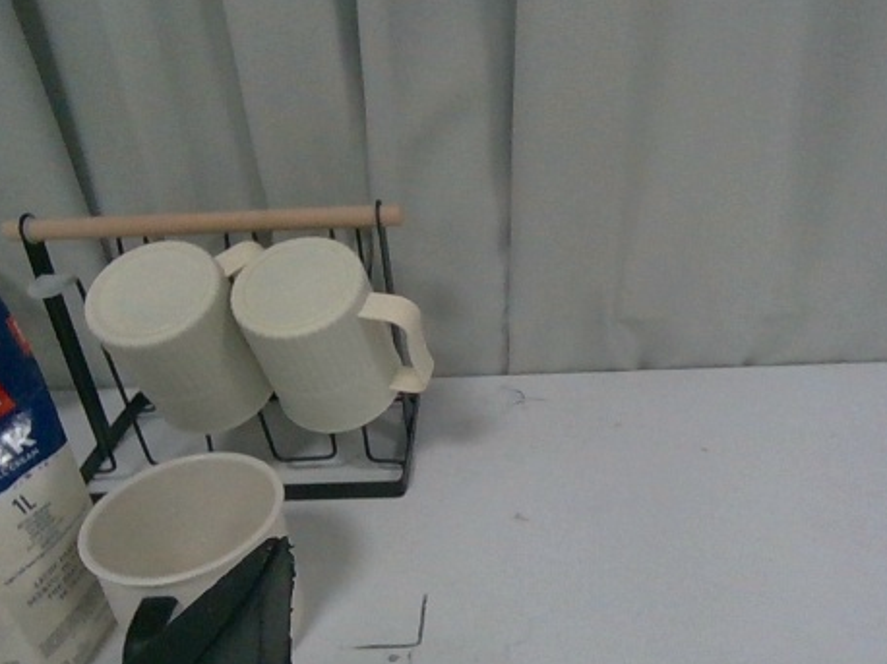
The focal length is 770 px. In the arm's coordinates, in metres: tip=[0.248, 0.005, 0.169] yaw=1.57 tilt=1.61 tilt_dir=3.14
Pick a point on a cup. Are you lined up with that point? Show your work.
Cup: at (186, 523)
Going straight down, the gripper lands: below the picture
Offset right in the picture ≈ -0.194 m
Offset up in the picture ≈ 0.257 m
Picture right, in the arm's axes = (cos(yaw), sin(yaw)) = (cos(1.57), sin(1.57)) = (0.001, 1.000)
Picture up, in the arm's axes = (-sin(yaw), cos(yaw)) = (-1.000, 0.001)
Move = offset right * picture right + offset up * picture up = -0.194 * (0.001, 1.000) + 0.257 * (-1.000, 0.001) = (-0.257, -0.194) m
Goal = tip + move = (0.248, 0.005) + (-0.257, -0.194) = (-0.009, -0.189) m
Distance to move = sqrt((-0.257)^2 + (-0.194)^2) = 0.322 m
Lined up (within 0.02 m)? 0.322 >= 0.02, so no
